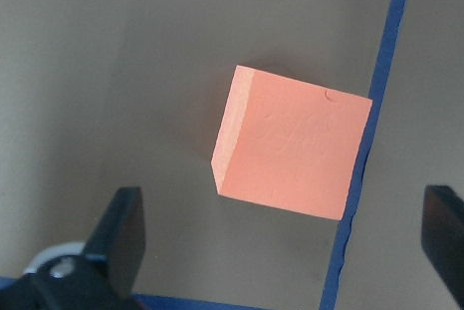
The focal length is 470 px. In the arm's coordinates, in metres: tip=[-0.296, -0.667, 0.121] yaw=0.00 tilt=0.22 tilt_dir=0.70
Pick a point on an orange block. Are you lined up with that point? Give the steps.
Orange block: pixel (290, 136)
Going straight down, the gripper lands at: (254, 163)
Gap right in the image ≈ 0.017 m
Gap up in the image ≈ 0.012 m
Image right, in the arm's axes = (cos(yaw), sin(yaw)) = (cos(0.00), sin(0.00)) = (1.000, 0.000)
Image up, in the arm's axes = (-sin(yaw), cos(yaw)) = (0.000, 1.000)
Move = gap right · image right + gap up · image up = 0.017 · (1.000, 0.000) + 0.012 · (0.000, 1.000) = (0.017, 0.012) m
Target = tip + move = (-0.296, -0.667) + (0.017, 0.012) = (-0.279, -0.655) m
Distance to move = √(0.017² + 0.012²) = 0.021 m
Lined up (within 0.02 m)? 0.021 ≥ 0.02, so no
